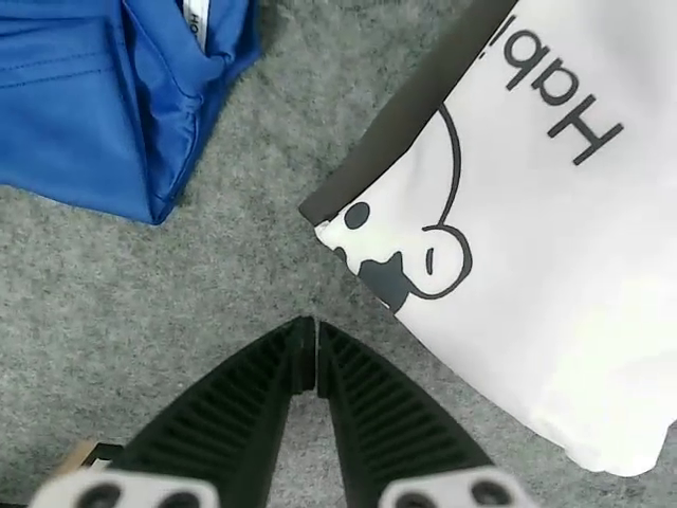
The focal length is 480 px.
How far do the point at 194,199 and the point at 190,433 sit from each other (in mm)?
157

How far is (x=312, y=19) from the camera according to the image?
8.03 inches

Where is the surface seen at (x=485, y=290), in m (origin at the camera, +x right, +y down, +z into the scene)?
(0.055, 0.015, 0.176)

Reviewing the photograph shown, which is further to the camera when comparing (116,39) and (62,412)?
(62,412)

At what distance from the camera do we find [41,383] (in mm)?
257

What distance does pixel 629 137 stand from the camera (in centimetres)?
16.2

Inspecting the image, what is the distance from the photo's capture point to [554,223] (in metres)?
0.17

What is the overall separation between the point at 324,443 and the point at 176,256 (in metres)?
0.14

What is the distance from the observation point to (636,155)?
16.2 cm

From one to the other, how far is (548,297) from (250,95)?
14.8cm

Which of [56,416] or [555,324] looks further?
[56,416]

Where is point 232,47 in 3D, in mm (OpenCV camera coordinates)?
(-42, -82, 195)

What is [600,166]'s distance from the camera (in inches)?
6.51

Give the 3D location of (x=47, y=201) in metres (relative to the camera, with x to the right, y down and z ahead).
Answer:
(-0.135, -0.023, 0.226)

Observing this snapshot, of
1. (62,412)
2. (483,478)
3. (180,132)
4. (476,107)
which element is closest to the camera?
(483,478)

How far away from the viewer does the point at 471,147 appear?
16.8 centimetres

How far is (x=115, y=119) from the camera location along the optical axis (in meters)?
0.20

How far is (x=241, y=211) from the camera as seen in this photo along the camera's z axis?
230 millimetres

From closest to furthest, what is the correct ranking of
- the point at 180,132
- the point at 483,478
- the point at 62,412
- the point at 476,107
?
1. the point at 483,478
2. the point at 476,107
3. the point at 180,132
4. the point at 62,412

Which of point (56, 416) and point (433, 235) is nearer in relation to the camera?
point (433, 235)

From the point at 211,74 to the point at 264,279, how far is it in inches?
3.89

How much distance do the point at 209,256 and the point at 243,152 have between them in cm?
5.4

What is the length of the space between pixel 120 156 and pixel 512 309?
0.17 meters
